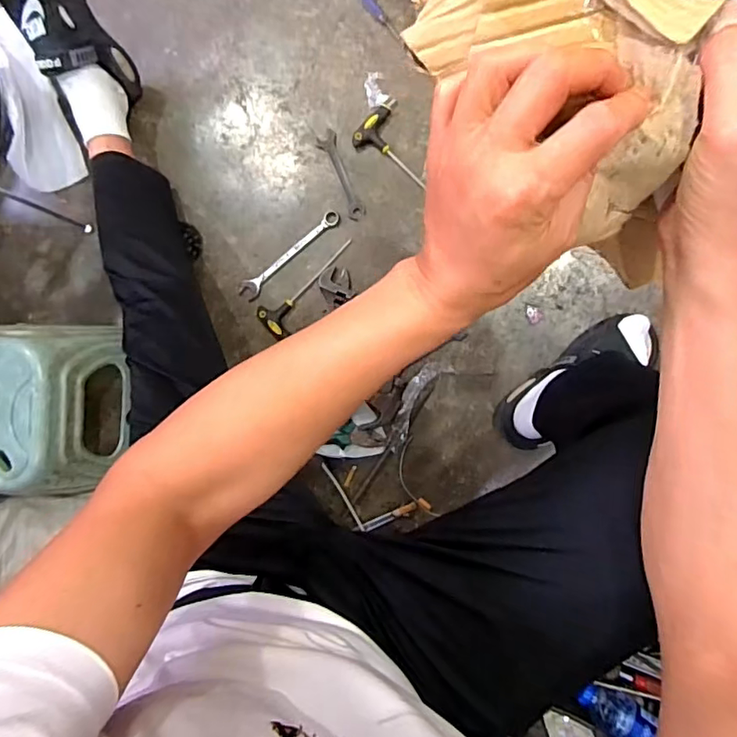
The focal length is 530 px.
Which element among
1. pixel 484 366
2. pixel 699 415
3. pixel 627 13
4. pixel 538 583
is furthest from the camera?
pixel 484 366

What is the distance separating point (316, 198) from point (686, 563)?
78.1 cm

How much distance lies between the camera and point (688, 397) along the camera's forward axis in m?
0.29

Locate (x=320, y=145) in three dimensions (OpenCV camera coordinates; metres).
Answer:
(-0.082, -0.383, 0.905)

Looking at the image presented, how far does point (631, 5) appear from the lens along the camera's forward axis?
0.25 m

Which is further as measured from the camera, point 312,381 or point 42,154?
point 42,154

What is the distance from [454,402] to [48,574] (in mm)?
688

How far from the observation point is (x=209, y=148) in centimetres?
92.1

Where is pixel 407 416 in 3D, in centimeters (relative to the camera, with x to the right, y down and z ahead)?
(6.5, 8.1, 87.7)

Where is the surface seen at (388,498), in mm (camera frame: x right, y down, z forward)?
(35, 221, 895)

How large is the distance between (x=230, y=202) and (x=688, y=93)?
78.6cm

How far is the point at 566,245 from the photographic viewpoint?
0.933 feet

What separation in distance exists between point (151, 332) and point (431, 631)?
510mm

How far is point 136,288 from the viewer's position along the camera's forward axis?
74.8 centimetres

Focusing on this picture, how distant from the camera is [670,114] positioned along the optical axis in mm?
258

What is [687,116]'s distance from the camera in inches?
10.09

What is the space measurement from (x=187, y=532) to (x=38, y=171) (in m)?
0.93

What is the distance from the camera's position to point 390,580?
460 millimetres

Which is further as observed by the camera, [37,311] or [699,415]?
[37,311]

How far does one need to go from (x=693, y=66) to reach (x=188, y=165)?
2.786 feet

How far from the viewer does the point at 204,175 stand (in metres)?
0.92

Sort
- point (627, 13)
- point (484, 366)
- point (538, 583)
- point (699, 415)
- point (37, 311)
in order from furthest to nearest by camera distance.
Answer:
1. point (37, 311)
2. point (484, 366)
3. point (538, 583)
4. point (699, 415)
5. point (627, 13)

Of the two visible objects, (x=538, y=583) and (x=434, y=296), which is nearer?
(x=434, y=296)
